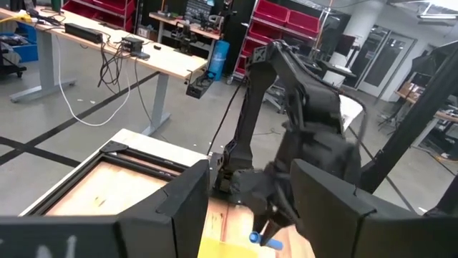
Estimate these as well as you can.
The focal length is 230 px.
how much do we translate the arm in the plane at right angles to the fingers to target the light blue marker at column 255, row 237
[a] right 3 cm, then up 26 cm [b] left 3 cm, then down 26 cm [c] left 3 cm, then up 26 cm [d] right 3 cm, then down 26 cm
d
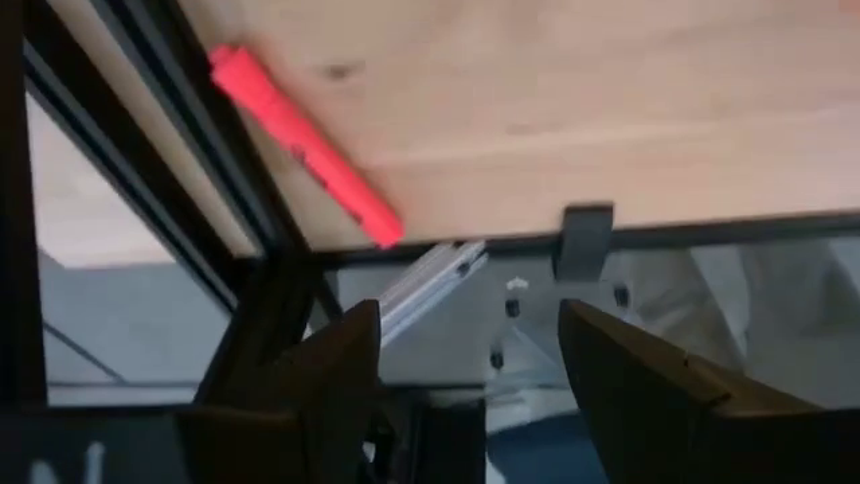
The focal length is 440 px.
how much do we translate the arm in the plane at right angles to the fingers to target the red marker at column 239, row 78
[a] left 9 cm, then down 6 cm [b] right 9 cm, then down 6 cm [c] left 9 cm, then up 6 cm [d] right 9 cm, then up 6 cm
c
